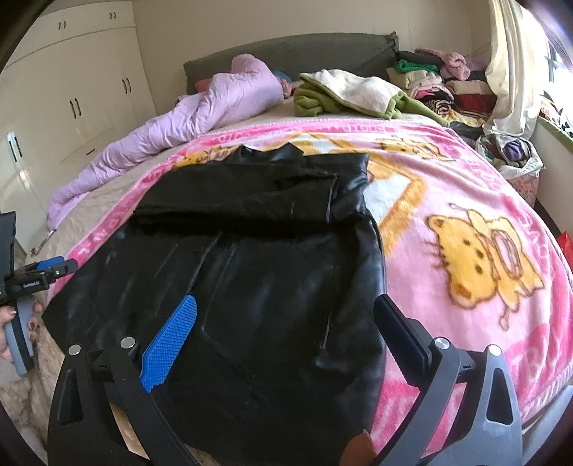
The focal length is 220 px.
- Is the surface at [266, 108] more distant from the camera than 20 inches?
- Yes.
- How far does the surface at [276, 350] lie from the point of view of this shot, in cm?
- About 17.2 centimetres.
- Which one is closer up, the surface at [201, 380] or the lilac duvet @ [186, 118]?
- The surface at [201, 380].
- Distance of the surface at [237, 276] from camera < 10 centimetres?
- No.
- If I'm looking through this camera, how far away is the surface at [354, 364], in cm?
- About 14.5 centimetres.
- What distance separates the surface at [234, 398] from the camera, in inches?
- About 5.7 inches.
